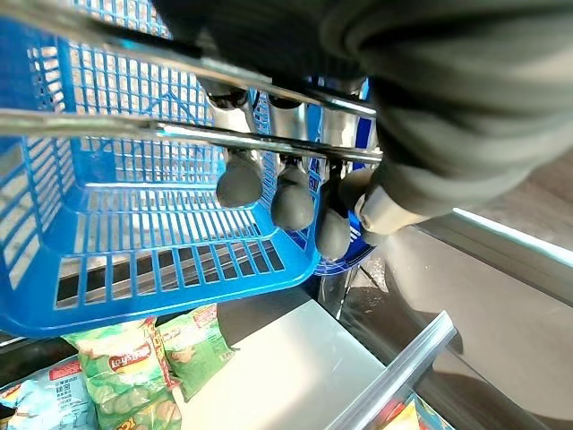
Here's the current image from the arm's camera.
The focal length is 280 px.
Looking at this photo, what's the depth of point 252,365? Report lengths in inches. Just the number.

29.0

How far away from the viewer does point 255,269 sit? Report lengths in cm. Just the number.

31.4

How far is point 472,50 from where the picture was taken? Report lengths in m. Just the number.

0.044

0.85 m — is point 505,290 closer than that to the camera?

Yes.

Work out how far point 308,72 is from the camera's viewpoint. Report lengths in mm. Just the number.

76

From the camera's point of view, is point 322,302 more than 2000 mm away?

No.

